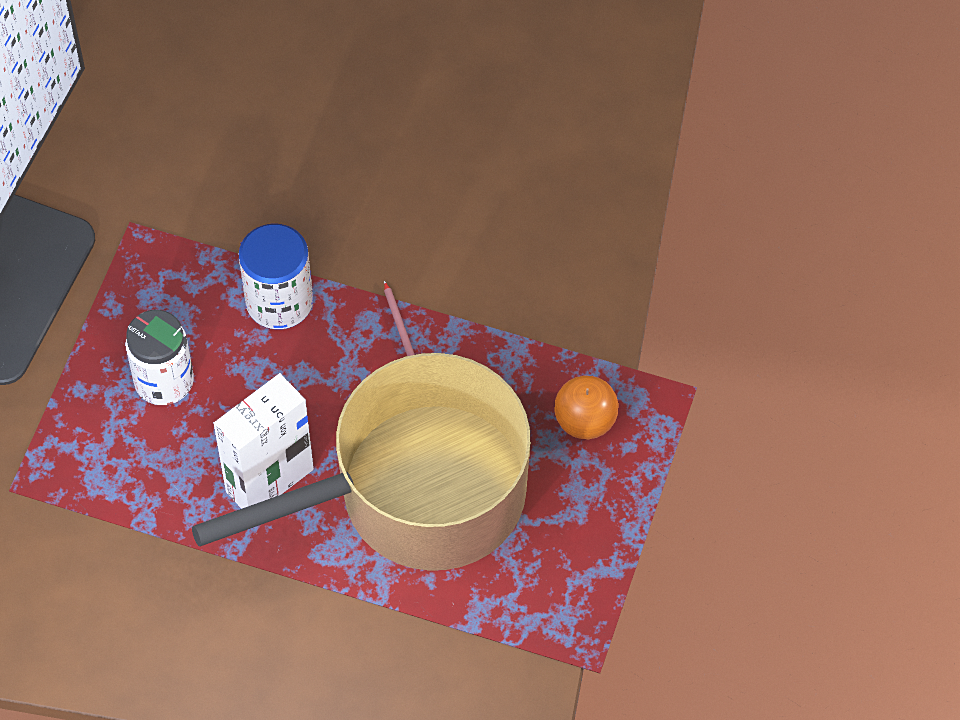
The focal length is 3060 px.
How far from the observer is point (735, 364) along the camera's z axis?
4.096 meters

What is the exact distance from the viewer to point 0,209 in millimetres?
3305

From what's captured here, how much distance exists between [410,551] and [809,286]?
115.4cm

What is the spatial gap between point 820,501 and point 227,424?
3.765 ft

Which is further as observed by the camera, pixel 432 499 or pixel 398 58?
pixel 398 58

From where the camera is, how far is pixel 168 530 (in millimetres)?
3226

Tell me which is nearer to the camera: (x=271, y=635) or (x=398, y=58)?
(x=271, y=635)

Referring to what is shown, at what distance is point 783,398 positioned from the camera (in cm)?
407.2

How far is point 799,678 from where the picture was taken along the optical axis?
3885 mm

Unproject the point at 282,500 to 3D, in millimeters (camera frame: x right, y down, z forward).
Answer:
(-200, 142, 3100)

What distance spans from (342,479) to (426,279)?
0.332m

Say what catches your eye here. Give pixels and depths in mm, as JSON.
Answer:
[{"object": "pot", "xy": [418, 465], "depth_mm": 3256}, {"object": "box", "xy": [264, 443], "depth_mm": 3120}]

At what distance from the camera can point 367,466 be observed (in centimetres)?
325.6

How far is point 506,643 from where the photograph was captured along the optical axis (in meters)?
3.164

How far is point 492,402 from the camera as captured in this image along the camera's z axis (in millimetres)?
3234

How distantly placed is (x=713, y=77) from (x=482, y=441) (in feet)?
3.917

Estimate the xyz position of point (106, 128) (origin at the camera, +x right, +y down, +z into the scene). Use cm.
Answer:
(-42.3, -26.2, 346.2)
